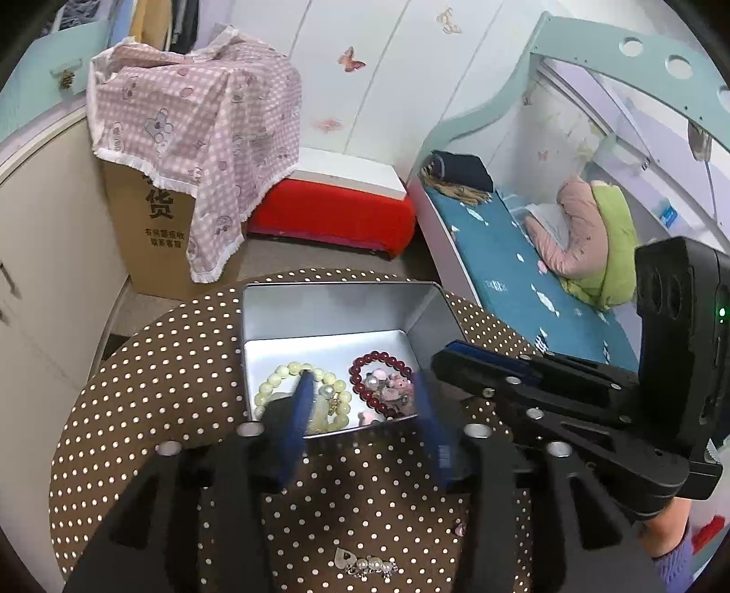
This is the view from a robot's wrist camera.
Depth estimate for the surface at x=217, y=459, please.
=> The camera is 6.1 cm from the surface at x=217, y=459.
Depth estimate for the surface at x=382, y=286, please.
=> The camera is 19.7 cm from the surface at x=382, y=286.
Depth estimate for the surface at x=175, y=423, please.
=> The camera is 14.8 cm from the surface at x=175, y=423.
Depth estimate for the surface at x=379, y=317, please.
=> The camera is 22.9 cm from the surface at x=379, y=317.
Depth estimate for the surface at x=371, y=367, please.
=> The camera is 22.6 cm from the surface at x=371, y=367.
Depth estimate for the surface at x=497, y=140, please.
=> The camera is 131.2 cm from the surface at x=497, y=140.
